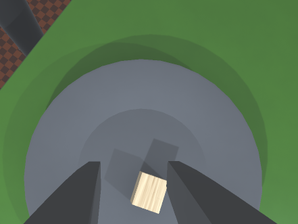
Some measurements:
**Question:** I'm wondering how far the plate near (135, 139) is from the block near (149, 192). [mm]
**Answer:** 63 mm

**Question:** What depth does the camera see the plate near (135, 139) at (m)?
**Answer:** It's about 0.301 m away.

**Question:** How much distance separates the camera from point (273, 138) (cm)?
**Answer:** The camera is 33.6 cm from point (273, 138).

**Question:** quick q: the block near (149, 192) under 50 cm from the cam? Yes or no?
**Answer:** Yes

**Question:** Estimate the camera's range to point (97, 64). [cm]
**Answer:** Roughly 31.1 cm from the viewpoint.

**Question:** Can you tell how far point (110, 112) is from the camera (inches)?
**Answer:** Approximately 11.8 in.

